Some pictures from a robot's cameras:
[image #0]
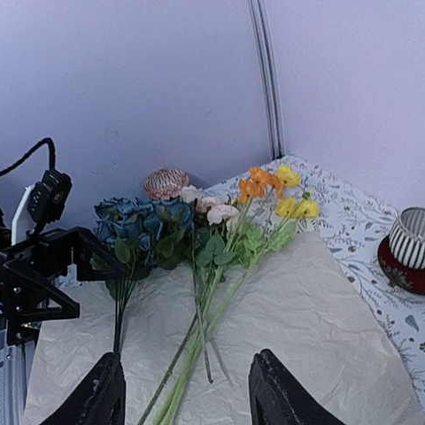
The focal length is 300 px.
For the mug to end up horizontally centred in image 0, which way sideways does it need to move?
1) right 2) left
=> 2
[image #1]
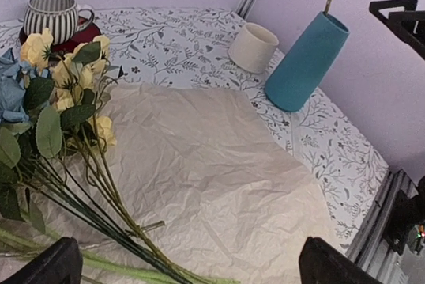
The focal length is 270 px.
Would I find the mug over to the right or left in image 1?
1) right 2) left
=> 2
